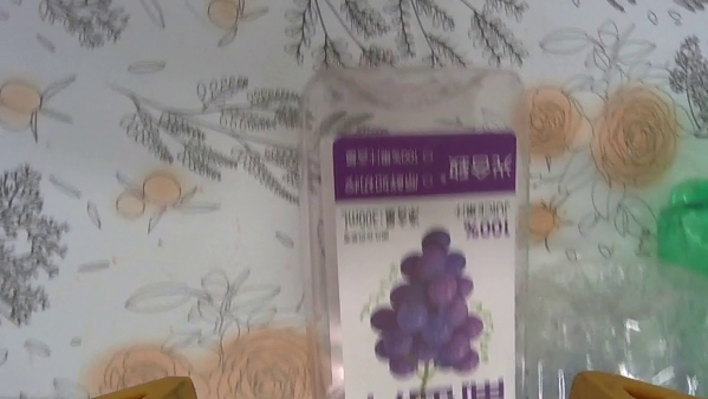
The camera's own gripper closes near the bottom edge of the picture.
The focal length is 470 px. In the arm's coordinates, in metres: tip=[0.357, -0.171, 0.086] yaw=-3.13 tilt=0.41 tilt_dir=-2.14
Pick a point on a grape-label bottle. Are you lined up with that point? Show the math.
Grape-label bottle: pixel (414, 332)
Spot straight below the gripper: (351, 336)
Offset right in the picture ≈ 0.018 m
Offset up in the picture ≈ 0.000 m
Picture right, in the arm's axes = (cos(yaw), sin(yaw)) = (cos(-3.13), sin(-3.13)) = (-1.000, -0.012)
Picture up, in the arm's axes = (-sin(yaw), cos(yaw)) = (0.012, -1.000)
Move = offset right × picture right + offset up × picture up = 0.018 × (-1.000, -0.012) + 0.000 × (0.012, -1.000) = (-0.018, 0.000) m
New position = tip + move = (0.357, -0.171) + (-0.018, 0.000) = (0.339, -0.171) m
Length of the move = √((-0.018)² + 0.000²) = 0.018 m
Lined up (within 0.02 m)? 0.018 < 0.02, so yes
